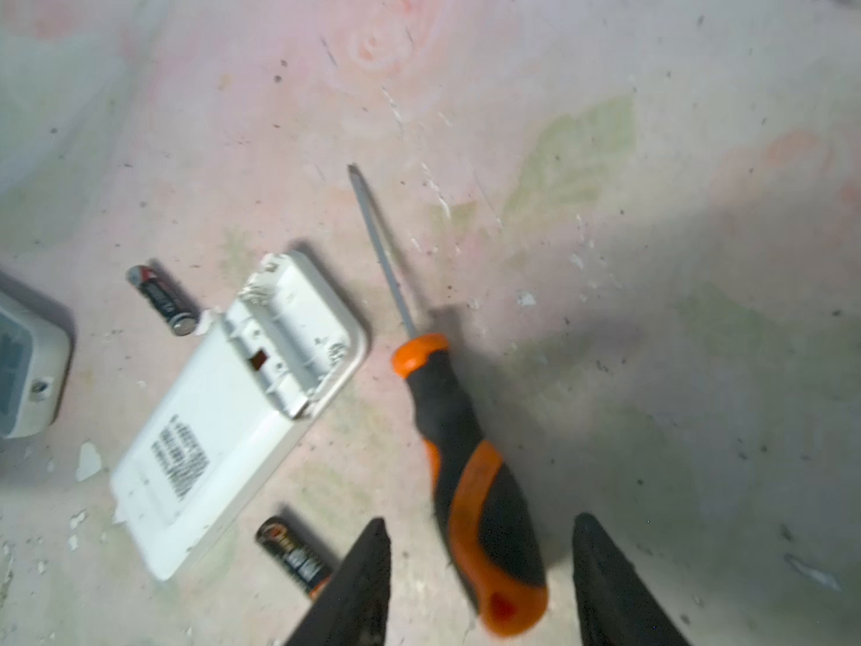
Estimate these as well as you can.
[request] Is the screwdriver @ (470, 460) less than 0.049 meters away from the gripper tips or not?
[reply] Yes
